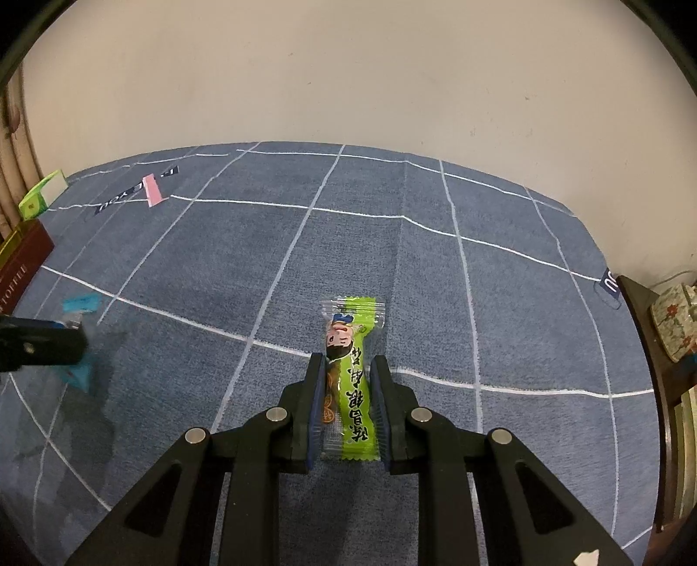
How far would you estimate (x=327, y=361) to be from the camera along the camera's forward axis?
117 millimetres

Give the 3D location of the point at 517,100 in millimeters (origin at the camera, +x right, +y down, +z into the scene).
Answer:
(208, -239, 213)

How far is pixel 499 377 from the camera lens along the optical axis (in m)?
0.128

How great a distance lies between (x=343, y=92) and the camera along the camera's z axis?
0.868 feet

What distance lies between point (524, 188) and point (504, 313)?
0.808 feet

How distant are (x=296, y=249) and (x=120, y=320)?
0.139 m

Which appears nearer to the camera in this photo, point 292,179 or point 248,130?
point 292,179

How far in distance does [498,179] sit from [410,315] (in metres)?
0.271

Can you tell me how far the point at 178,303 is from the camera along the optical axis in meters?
0.148

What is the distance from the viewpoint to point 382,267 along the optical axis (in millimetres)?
175

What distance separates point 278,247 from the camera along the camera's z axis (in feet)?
0.599

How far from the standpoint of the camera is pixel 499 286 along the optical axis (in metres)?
0.171

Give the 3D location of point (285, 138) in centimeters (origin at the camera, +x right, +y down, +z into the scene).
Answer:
(-8.6, -22.0, 32.2)

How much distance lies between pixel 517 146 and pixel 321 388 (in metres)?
0.361

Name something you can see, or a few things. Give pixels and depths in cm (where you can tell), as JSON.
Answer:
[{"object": "long green snack packet", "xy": [352, 370], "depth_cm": 11.2}, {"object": "blue candy", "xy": [81, 304]}]

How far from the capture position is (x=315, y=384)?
9.5 centimetres

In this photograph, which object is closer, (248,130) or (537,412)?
(537,412)

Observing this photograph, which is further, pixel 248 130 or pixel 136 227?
pixel 248 130
